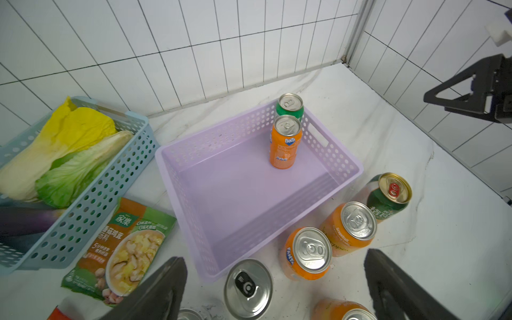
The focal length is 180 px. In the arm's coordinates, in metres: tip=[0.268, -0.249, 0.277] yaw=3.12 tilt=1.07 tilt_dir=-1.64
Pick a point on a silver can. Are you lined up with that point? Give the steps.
Silver can: pixel (248, 285)
Going straight down, the gripper lands at: (256, 277)
Error right in the picture ~ -0.009 m
Error up in the picture ~ -0.007 m
Picture right, in the arm's axes = (cos(yaw), sin(yaw)) = (cos(3.12), sin(3.12)) = (-1.000, 0.022)
Picture up, in the arm's axes = (-sin(yaw), cos(yaw)) = (-0.022, -1.000)
Move = error right * picture right + error up * picture up = -0.009 * (-1.000, 0.022) + (-0.007) * (-0.022, -1.000) = (0.009, 0.007) m
New position = tip + move = (0.268, -0.249) + (0.009, 0.007) = (0.277, -0.242) m
Length of the move = sqrt(0.009**2 + 0.007**2) = 0.011 m
Lined up (within 0.02 m)? 0.011 < 0.02, so yes
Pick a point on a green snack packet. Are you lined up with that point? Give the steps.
Green snack packet: pixel (124, 246)
Going straight down, the gripper lands at: (256, 277)
Error right in the picture ~ -0.233 m
Error up in the picture ~ 0.051 m
Picture right, in the arm's axes = (cos(yaw), sin(yaw)) = (cos(3.12), sin(3.12)) = (-1.000, 0.022)
Picture up, in the arm's axes = (-sin(yaw), cos(yaw)) = (-0.022, -1.000)
Move = error right * picture right + error up * picture up = -0.233 * (-1.000, 0.022) + 0.051 * (-0.022, -1.000) = (0.232, -0.056) m
New position = tip + move = (0.268, -0.249) + (0.232, -0.056) = (0.500, -0.305) m
Length of the move = sqrt(0.232**2 + (-0.056)**2) = 0.239 m
Lined up (within 0.02 m)? 0.239 >= 0.02, so no
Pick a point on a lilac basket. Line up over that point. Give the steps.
Lilac basket: pixel (332, 155)
Going straight down, the gripper lands at: (256, 277)
Error right in the picture ~ 0.167 m
Error up in the picture ~ 0.221 m
Picture right, in the arm's axes = (cos(yaw), sin(yaw)) = (cos(3.12), sin(3.12)) = (-1.000, 0.022)
Picture up, in the arm's axes = (-sin(yaw), cos(yaw)) = (-0.022, -1.000)
Move = error right * picture right + error up * picture up = 0.167 * (-1.000, 0.022) + 0.221 * (-0.022, -1.000) = (-0.172, -0.217) m
New position = tip + move = (0.268, -0.249) + (-0.172, -0.217) = (0.096, -0.466) m
Length of the move = sqrt((-0.172)**2 + (-0.217)**2) = 0.277 m
Lined up to begin with (within 0.02 m)? 0.277 >= 0.02, so no
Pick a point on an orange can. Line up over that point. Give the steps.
Orange can: pixel (285, 143)
Going straight down, the gripper lands at: (256, 277)
Error right in the picture ~ 0.053 m
Error up in the picture ~ 0.212 m
Picture right, in the arm's axes = (cos(yaw), sin(yaw)) = (cos(3.12), sin(3.12)) = (-1.000, 0.022)
Picture up, in the arm's axes = (-sin(yaw), cos(yaw)) = (-0.022, -1.000)
Move = error right * picture right + error up * picture up = 0.053 * (-1.000, 0.022) + 0.212 * (-0.022, -1.000) = (-0.058, -0.211) m
New position = tip + move = (0.268, -0.249) + (-0.058, -0.211) = (0.210, -0.460) m
Length of the move = sqrt((-0.058)**2 + (-0.211)**2) = 0.219 m
Lined up to begin with (within 0.02 m)? 0.219 >= 0.02, so no
